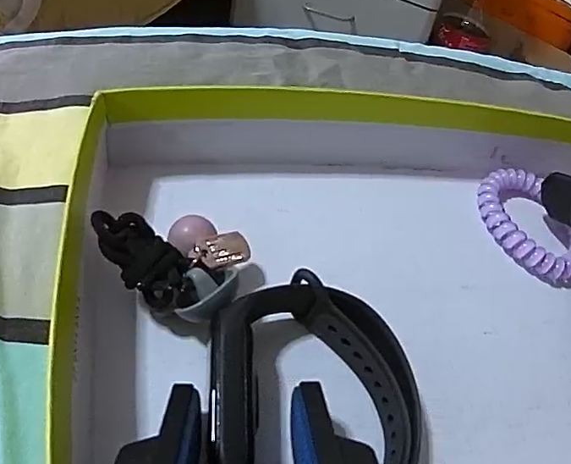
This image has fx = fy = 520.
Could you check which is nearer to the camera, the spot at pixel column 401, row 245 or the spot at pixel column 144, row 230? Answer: the spot at pixel column 144, row 230
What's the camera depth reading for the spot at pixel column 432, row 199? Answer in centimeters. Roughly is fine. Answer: 19 centimetres
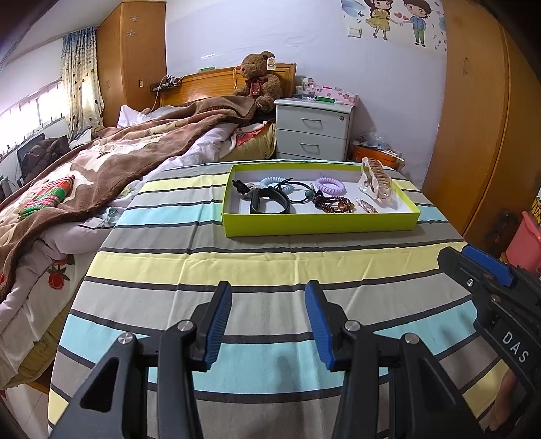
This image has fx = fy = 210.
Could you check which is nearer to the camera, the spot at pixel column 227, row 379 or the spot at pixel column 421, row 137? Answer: the spot at pixel column 227, row 379
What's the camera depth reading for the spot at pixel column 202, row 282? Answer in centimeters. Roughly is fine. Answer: 20 centimetres
